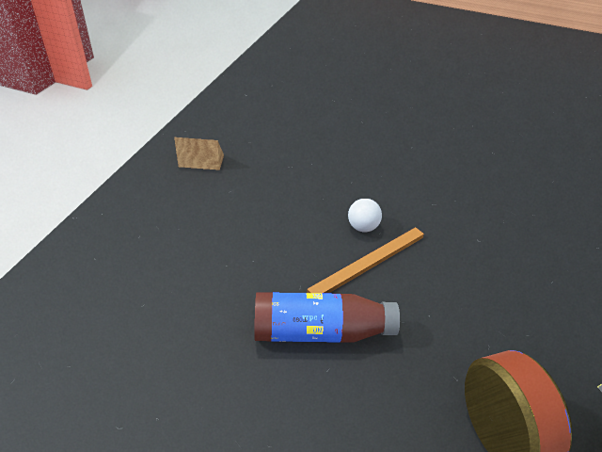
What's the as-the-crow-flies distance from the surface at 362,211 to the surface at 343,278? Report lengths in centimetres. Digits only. 8
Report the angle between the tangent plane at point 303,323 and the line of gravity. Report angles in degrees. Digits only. 38
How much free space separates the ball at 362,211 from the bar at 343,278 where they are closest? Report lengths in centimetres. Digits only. 2
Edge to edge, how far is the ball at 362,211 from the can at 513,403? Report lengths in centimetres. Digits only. 20
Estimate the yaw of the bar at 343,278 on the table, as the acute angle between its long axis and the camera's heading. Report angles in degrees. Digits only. 50
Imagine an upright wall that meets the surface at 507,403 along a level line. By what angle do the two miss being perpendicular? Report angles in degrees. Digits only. 90
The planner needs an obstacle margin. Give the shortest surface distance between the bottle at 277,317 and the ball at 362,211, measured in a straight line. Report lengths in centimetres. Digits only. 11
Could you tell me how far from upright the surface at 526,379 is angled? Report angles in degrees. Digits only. 87
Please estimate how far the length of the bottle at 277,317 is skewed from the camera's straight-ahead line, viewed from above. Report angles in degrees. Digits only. 87
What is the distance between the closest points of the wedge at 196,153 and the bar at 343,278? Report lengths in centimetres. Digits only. 22
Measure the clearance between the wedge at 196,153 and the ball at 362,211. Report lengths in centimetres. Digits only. 18
